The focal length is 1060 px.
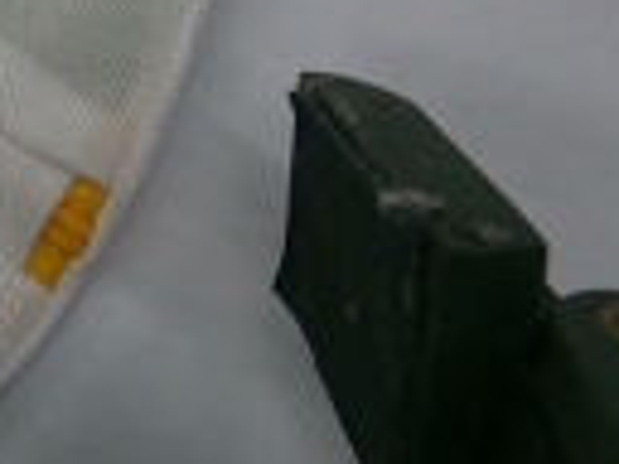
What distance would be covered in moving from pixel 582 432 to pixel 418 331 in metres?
0.013

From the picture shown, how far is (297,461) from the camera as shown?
0.402ft

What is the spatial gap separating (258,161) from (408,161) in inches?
1.75

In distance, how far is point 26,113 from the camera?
0.123m

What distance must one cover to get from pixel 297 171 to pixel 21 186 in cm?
4.0

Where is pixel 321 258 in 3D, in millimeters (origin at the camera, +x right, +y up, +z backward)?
(1, -2, -95)

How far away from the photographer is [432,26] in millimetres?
130

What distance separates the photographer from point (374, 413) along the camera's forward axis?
8.4cm

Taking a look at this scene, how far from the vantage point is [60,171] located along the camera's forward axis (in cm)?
12.3

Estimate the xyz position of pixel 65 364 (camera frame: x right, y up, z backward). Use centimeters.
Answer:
(-2.9, -1.6, -12.3)

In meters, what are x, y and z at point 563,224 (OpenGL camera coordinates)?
(0.027, 0.001, -0.126)

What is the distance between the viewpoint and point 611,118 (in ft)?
0.420

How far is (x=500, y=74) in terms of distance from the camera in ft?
0.423

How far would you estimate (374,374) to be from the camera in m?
0.084

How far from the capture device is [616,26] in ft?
0.426
